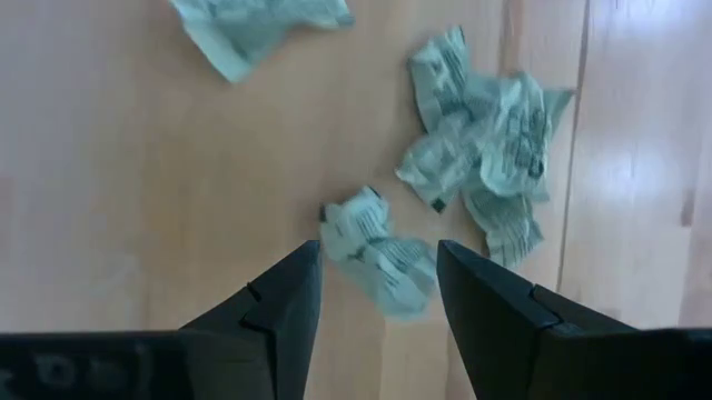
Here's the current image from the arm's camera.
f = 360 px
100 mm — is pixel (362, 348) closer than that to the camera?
No
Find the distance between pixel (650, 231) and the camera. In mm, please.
184 mm
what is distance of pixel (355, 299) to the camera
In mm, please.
143 mm
